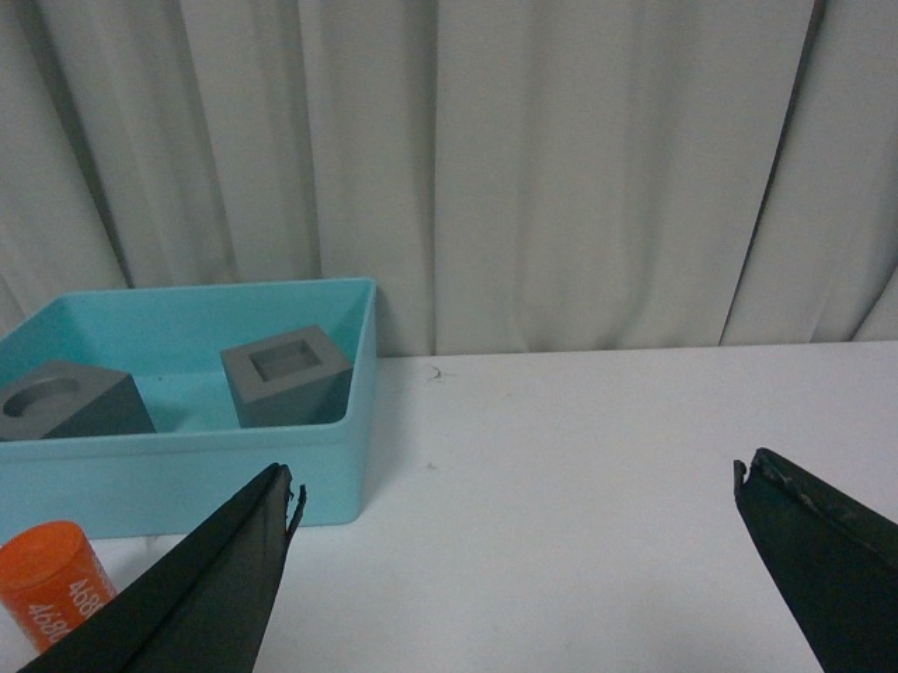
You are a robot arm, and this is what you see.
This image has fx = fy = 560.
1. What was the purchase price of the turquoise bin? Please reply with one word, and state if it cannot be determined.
Unknown
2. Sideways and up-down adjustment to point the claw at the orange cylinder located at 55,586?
223 millimetres left, 196 millimetres down
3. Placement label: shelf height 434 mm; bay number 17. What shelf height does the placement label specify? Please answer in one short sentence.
The specified shelf height is 434 mm.
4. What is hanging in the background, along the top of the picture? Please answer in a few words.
A pale grey curtain
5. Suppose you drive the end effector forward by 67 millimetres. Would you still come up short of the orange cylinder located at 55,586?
yep
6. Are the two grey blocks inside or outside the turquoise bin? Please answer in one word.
Inside
